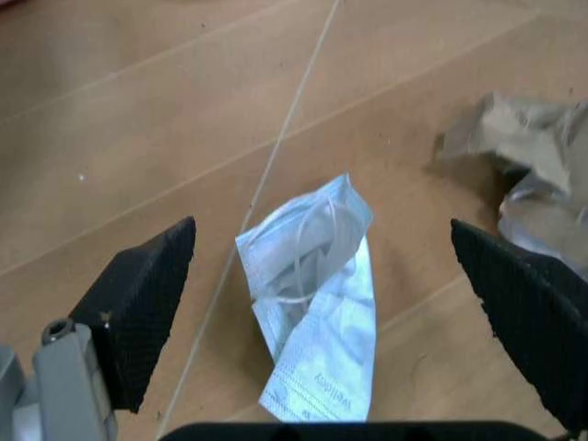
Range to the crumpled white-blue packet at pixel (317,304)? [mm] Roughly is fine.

168 mm.

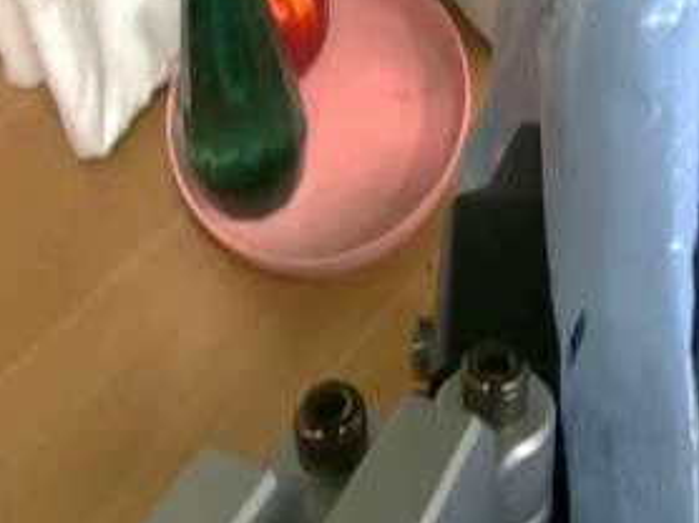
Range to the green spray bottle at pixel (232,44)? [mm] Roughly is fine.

497 mm.

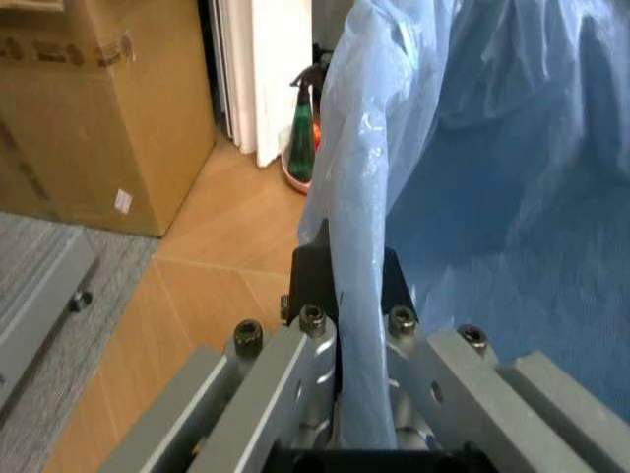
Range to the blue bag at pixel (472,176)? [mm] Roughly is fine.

198 mm.

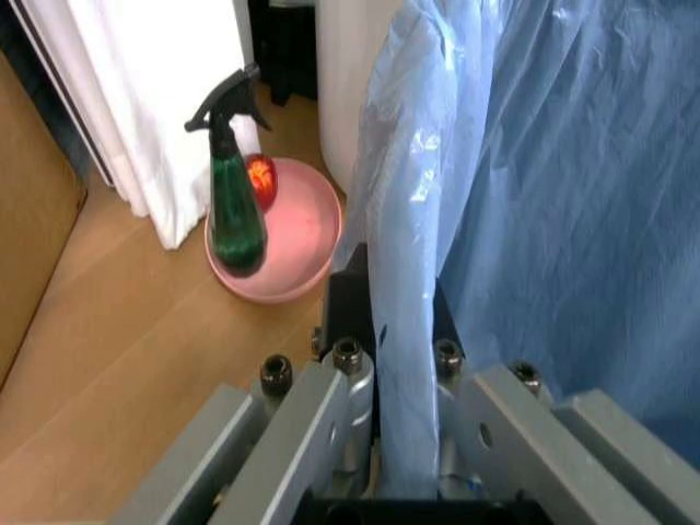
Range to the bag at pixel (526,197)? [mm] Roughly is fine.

203 mm.

